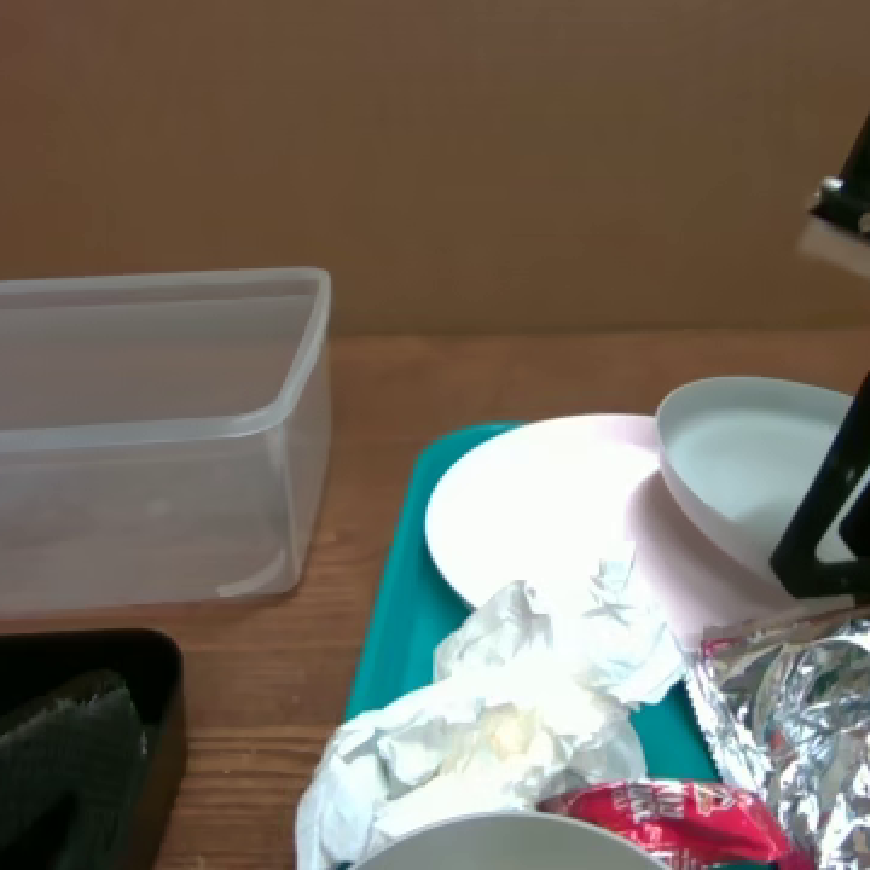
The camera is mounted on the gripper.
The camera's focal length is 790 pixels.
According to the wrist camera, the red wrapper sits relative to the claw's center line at 13.7 cm down.
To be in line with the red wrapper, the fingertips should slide 5.7 cm right.
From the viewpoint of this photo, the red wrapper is 23.7 cm away.
